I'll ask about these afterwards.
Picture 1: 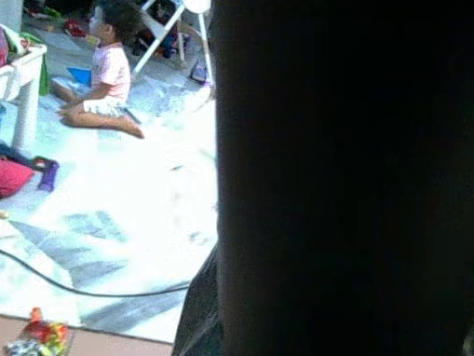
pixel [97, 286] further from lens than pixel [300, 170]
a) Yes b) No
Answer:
a)
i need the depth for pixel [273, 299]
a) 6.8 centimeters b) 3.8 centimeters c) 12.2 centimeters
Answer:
a)
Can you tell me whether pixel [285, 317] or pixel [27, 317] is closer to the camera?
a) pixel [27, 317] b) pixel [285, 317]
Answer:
b)
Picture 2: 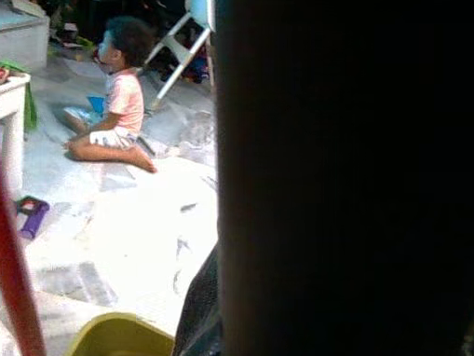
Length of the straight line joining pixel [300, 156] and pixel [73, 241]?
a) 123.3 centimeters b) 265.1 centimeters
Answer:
a)
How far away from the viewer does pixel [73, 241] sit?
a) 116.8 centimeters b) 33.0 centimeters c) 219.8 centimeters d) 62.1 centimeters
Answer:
a)
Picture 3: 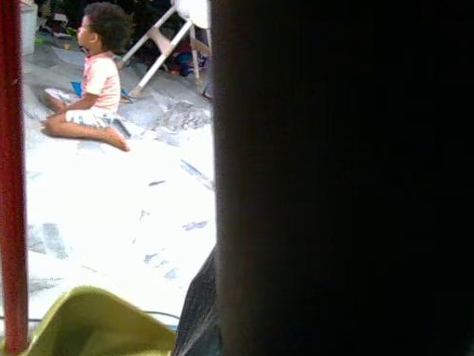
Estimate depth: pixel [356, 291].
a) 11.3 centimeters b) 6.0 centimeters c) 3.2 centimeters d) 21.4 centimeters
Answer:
b)
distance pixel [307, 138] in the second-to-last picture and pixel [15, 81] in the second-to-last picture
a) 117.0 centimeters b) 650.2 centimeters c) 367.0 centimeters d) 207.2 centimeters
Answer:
a)
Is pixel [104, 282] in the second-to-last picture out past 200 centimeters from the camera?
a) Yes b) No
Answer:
b)
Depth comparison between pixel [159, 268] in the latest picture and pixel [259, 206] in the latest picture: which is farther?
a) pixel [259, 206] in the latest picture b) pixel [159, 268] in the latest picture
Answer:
b)
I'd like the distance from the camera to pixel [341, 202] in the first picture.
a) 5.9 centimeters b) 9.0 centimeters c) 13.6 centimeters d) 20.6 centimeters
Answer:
a)
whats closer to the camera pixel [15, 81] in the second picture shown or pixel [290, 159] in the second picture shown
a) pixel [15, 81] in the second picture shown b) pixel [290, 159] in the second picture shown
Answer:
b)
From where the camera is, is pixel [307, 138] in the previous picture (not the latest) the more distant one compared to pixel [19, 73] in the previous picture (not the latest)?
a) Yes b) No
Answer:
b)
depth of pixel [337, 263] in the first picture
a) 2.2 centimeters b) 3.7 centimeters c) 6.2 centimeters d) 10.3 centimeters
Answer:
c)
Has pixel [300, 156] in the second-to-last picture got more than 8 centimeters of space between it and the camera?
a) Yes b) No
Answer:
b)
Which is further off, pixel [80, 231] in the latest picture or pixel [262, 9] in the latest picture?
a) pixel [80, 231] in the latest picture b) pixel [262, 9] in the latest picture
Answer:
a)
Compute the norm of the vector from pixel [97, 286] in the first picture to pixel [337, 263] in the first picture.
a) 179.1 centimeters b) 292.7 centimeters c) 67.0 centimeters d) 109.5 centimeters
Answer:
d)
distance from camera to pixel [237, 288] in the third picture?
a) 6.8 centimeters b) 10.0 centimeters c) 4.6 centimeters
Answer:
a)
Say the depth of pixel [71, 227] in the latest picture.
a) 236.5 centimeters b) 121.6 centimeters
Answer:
b)
